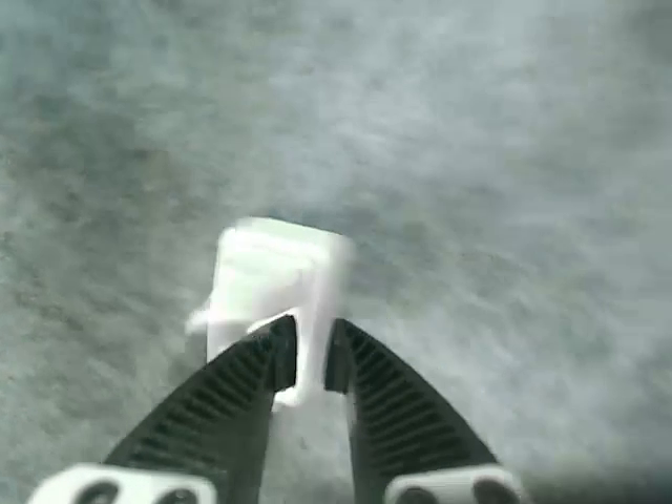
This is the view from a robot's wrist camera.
### whats closer to the camera the white socket block located at 275,275 or the spot at pixel 555,488
Return JSON.
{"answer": "white socket block located at 275,275"}

### depth from camera for the spot at pixel 21,392
I need it in cm. Return JSON.
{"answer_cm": 15.8}

### how far away is the spot at pixel 50,153 from the camera in this shot
I need it in cm. Return JSON.
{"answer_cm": 13.6}

